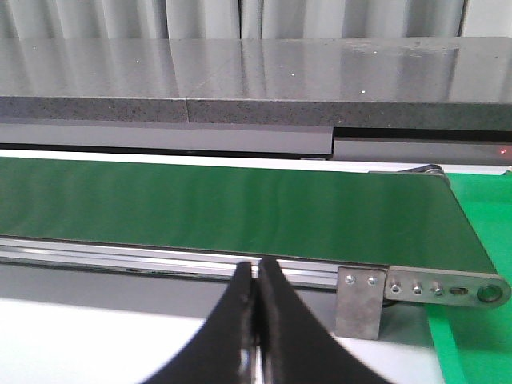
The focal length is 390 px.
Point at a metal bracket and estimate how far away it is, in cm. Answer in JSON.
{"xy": [360, 295], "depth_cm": 29.7}
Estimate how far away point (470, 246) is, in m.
0.30
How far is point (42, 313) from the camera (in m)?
0.35
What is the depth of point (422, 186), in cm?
38.9
